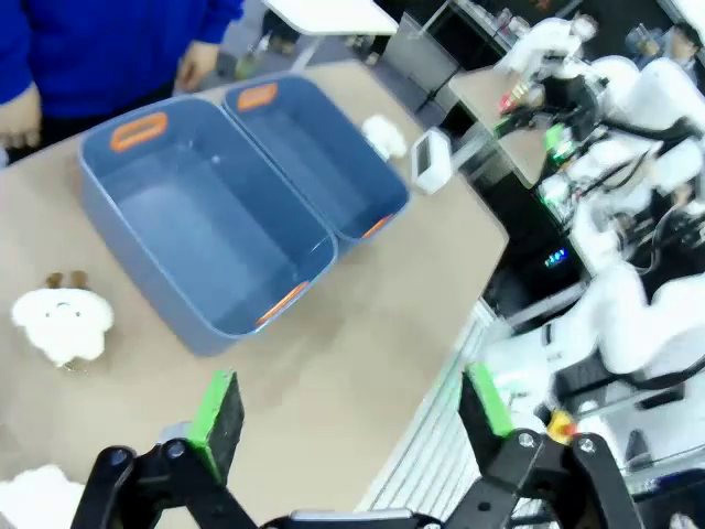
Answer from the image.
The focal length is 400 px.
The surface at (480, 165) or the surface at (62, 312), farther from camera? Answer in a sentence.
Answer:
As for the surface at (480, 165) and the surface at (62, 312), the farther away is the surface at (480, 165).
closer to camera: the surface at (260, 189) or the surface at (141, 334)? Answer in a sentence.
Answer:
The nearer to the camera, of the surface at (260, 189) and the surface at (141, 334), is the surface at (141, 334).
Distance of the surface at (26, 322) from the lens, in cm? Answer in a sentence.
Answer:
The distance from the camera to the surface at (26, 322) is 29.8 cm.
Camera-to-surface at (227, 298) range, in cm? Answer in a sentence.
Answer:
The surface at (227, 298) is at a depth of 45.9 cm.
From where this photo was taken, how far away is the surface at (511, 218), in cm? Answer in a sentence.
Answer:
The scene depth at the surface at (511, 218) is 200.6 cm.
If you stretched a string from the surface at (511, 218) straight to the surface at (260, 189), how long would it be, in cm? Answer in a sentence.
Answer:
The surface at (511, 218) and the surface at (260, 189) are 179.5 cm apart.
